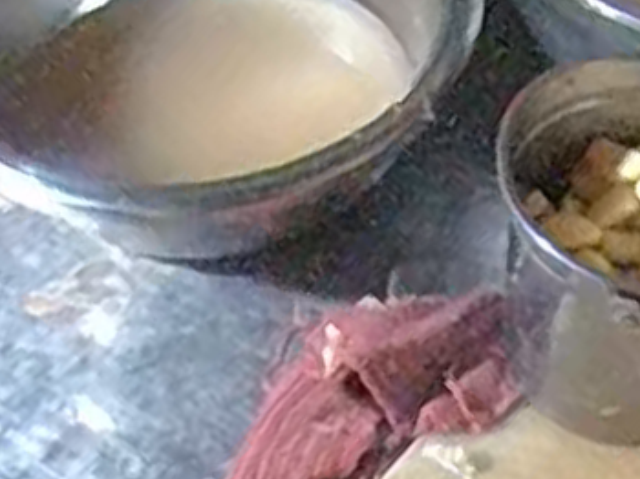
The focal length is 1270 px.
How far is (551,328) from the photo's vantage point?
556 mm

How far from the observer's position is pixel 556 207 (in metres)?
0.573

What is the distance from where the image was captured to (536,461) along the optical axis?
1.901ft

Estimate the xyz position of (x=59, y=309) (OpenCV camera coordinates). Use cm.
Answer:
(-13.7, 3.7, 69.0)

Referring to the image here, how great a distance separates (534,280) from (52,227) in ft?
0.962

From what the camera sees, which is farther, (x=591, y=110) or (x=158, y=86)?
(x=158, y=86)

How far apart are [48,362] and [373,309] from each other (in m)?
0.178

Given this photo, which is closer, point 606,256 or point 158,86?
point 606,256

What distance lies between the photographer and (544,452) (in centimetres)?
58.2

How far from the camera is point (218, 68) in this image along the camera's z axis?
0.764 m

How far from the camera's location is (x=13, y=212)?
71.8cm

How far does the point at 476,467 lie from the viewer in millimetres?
580

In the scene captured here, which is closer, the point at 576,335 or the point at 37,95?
the point at 576,335

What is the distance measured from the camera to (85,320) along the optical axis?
0.683 meters

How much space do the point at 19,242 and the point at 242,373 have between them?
0.152 meters

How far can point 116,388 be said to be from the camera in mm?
651

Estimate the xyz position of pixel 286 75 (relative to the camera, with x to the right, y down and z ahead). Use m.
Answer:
(-0.020, -0.097, 0.756)

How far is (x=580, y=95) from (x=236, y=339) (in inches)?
8.75

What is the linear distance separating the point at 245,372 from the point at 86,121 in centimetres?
20.7

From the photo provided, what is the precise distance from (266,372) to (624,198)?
7.97 inches

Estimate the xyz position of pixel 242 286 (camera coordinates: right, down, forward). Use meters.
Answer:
(-0.041, 0.025, 0.688)
